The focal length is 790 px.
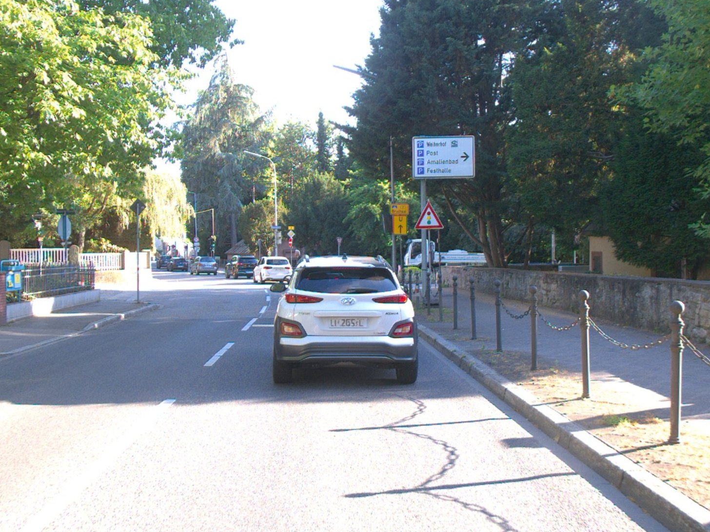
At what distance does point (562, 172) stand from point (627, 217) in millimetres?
3434

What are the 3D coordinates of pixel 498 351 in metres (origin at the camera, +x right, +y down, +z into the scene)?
(2.18, 1.24, 12.08)

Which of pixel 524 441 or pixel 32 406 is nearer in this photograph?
pixel 524 441

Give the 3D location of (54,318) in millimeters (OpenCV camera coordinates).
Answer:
(-7822, 1298, 20344)

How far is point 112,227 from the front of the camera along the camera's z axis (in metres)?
48.5

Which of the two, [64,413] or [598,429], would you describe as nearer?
[598,429]

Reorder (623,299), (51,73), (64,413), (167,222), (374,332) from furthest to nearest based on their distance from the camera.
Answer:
(167,222) → (51,73) → (623,299) → (374,332) → (64,413)

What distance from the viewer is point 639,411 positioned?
24.2ft

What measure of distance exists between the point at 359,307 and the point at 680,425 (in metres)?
3.81

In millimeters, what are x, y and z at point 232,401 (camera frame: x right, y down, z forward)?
(-1336, 1412, 8586)

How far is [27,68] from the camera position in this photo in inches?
729

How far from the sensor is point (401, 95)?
97.0 feet

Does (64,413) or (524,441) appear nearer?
(524,441)

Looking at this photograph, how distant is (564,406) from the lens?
7.78 metres

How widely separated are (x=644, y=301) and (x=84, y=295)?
17.1 metres

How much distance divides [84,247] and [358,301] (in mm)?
37663

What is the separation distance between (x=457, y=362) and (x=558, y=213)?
12785mm

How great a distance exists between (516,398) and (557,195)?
18.4 meters

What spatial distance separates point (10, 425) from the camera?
7.33 metres

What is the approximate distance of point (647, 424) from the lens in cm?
682

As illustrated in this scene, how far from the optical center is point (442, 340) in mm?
14052

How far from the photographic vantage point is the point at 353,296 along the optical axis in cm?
933

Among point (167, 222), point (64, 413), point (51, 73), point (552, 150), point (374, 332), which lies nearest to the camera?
point (64, 413)
